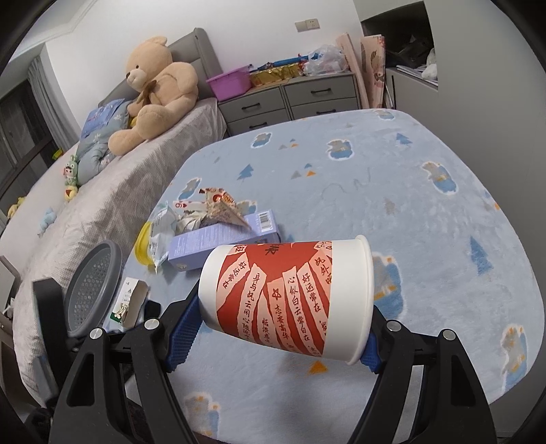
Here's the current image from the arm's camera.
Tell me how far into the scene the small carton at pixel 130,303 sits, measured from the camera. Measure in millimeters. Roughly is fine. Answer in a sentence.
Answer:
It's roughly 248 millimetres from the lens.
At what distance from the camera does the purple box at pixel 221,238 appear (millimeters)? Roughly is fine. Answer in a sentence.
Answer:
It's roughly 258 millimetres from the lens.
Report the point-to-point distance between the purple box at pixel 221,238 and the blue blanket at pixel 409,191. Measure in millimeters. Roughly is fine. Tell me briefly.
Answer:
Approximately 277 millimetres.
